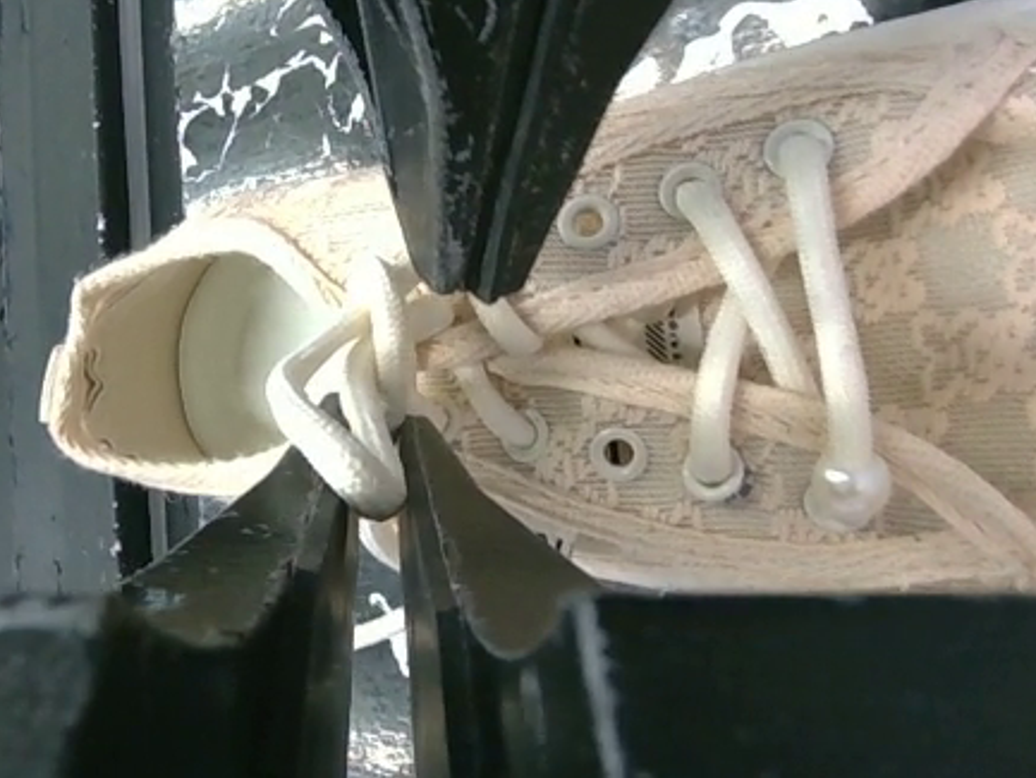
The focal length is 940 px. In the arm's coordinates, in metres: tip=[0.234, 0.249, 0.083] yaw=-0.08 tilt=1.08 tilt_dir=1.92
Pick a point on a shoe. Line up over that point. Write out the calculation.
Shoe: at (814, 350)
Going straight down, the gripper lands at: (584, 416)
Error right in the picture ≈ 0.062 m
Error up in the picture ≈ 0.013 m
Picture right, in the arm's axes = (cos(yaw), sin(yaw)) = (cos(-0.08), sin(-0.08)) = (0.997, -0.080)
Picture up, in the arm's axes = (-sin(yaw), cos(yaw)) = (0.080, 0.997)
Move = error right × picture right + error up × picture up = 0.062 × (0.997, -0.080) + 0.013 × (0.080, 0.997) = (0.063, 0.008) m
Goal = tip + move = (0.234, 0.249) + (0.063, 0.008) = (0.297, 0.257) m
Distance to move = √(0.063² + 0.008²) = 0.064 m
Already lined up (within 0.02 m)? 0.064 ≥ 0.02, so no
